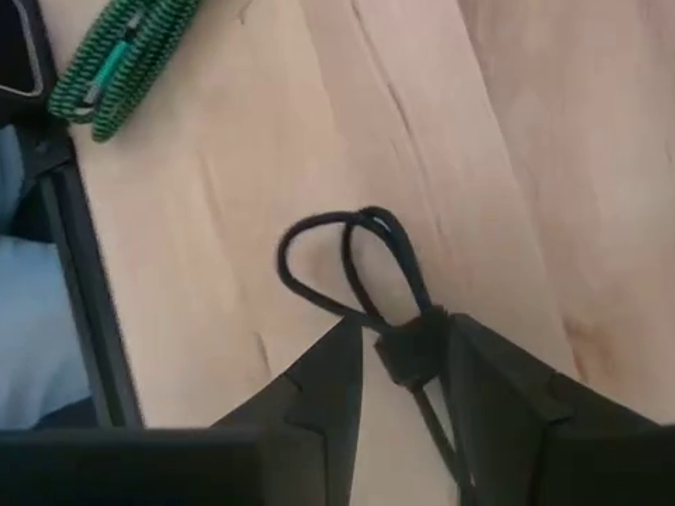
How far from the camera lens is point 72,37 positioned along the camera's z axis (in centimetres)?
18.1

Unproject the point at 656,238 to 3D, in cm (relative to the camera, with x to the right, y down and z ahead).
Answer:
(8.4, -0.4, 11.4)

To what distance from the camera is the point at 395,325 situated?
137 millimetres

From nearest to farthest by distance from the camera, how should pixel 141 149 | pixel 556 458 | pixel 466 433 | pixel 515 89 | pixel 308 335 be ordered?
pixel 556 458 < pixel 466 433 < pixel 515 89 < pixel 308 335 < pixel 141 149

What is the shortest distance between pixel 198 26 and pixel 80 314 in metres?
0.114

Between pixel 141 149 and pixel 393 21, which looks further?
pixel 141 149

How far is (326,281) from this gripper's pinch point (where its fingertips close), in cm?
4.4

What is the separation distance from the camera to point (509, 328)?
12.6 centimetres

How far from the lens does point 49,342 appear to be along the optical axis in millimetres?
460

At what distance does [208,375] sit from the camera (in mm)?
160

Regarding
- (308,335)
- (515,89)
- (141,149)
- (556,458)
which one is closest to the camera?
(556,458)

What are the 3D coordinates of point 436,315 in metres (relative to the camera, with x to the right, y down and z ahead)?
(0.028, 0.017, 0.126)

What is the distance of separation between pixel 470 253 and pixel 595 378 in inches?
1.87

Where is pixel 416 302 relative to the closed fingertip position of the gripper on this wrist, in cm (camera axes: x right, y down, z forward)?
(0.6, -0.5, 2.3)

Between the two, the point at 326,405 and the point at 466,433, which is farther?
the point at 466,433

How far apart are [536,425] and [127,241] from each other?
6.09 inches

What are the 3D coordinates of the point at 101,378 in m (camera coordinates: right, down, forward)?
(-0.087, 0.047, 0.175)

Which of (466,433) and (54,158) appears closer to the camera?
(466,433)

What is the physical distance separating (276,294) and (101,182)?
83 millimetres

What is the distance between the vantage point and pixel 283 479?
0.037 metres

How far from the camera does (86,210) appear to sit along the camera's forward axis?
0.587ft

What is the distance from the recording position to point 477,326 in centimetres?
9.5

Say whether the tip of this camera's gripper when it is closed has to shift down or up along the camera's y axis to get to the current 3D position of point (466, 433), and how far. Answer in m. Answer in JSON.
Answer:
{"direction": "down", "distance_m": 0.017}

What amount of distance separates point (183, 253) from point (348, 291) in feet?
0.203

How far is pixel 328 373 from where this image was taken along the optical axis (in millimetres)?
74

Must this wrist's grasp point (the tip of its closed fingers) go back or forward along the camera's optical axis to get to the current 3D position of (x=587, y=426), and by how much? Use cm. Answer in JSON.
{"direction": "back", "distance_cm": 5.2}
